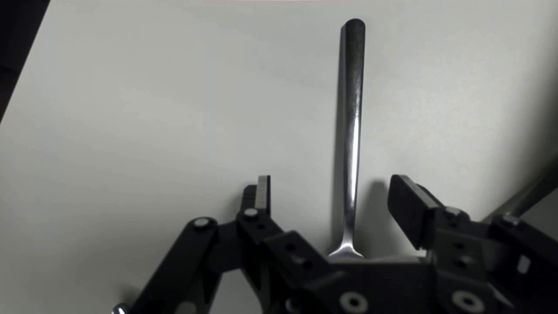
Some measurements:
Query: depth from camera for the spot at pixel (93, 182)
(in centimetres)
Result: 18.9 centimeters
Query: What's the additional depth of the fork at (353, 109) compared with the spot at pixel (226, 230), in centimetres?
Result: 5.7 centimeters
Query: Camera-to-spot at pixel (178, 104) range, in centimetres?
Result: 18.7 centimeters
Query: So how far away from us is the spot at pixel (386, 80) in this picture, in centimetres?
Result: 17.7 centimeters
